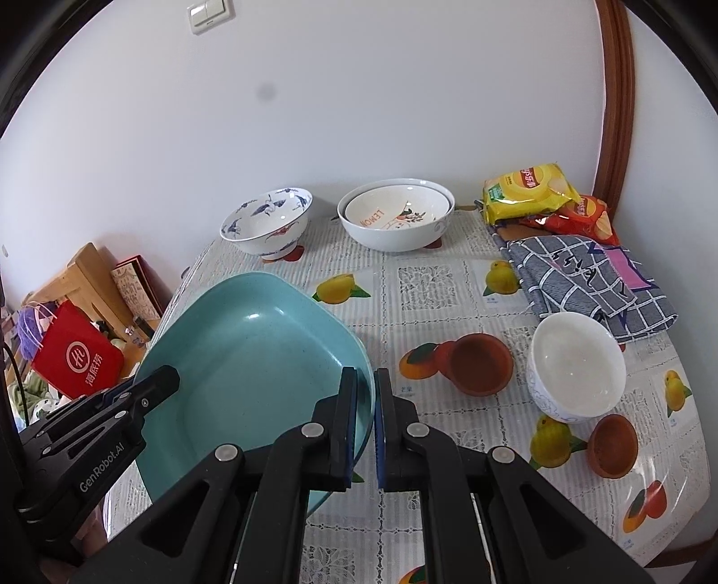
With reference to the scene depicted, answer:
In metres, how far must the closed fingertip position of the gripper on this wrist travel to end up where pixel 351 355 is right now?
0.015

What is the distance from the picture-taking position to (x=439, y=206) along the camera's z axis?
1.482 feet

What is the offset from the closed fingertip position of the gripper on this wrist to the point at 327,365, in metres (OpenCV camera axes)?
(-0.021, -0.006, 0.014)

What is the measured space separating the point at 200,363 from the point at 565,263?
1.464ft

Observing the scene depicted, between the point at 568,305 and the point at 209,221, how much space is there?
2.356ft

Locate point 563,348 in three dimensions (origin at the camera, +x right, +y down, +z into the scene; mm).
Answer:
(226, 48, 252)

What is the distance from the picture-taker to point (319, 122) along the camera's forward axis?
1.412 ft

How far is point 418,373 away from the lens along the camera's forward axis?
0.298 m

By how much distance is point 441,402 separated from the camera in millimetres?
270

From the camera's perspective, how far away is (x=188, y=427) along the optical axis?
0.456 ft

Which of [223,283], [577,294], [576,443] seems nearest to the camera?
[223,283]

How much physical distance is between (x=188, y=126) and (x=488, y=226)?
642mm

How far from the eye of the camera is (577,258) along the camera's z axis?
319mm

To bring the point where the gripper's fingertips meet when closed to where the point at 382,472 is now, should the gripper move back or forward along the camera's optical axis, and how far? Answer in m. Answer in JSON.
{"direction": "back", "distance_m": 0.062}

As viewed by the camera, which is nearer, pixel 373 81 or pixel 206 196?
pixel 373 81

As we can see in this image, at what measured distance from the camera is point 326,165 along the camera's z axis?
49.7 centimetres

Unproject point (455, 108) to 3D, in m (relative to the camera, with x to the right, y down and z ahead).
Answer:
(0.170, -0.370, 0.399)

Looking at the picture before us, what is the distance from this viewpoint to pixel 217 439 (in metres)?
0.135

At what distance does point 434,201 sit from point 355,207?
0.143 m

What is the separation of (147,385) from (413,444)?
0.152 metres

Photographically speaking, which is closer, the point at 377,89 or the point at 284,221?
the point at 377,89

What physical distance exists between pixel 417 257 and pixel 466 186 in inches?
9.25

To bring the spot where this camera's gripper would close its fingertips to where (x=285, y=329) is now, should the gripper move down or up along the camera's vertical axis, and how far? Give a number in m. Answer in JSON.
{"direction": "up", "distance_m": 0.023}

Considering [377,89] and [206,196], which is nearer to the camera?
[377,89]

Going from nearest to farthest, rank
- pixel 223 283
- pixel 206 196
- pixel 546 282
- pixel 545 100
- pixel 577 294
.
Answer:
pixel 223 283 → pixel 577 294 → pixel 546 282 → pixel 545 100 → pixel 206 196

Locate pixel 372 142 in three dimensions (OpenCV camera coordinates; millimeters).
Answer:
(14, -312, 462)

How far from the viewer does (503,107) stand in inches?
15.06
